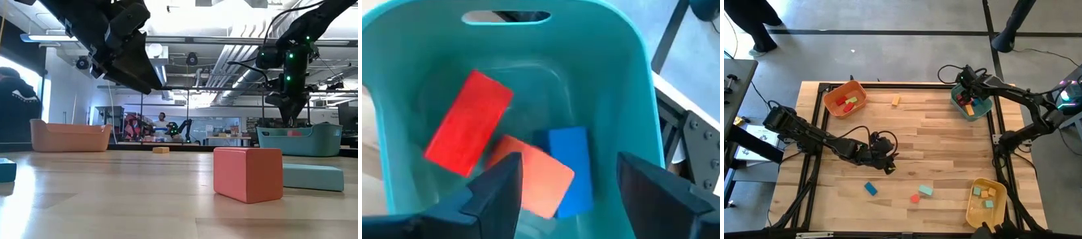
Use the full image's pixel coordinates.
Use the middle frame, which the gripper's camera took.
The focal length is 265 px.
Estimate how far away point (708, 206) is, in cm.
6.2
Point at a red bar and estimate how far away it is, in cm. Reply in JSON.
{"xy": [469, 122], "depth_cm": 15.7}
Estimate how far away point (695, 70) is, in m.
1.402
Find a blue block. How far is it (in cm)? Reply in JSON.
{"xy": [569, 165], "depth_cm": 18.6}
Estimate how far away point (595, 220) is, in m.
0.209
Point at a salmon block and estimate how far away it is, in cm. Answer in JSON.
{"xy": [536, 180], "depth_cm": 16.4}
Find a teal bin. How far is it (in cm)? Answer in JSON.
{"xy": [644, 91], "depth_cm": 15.2}
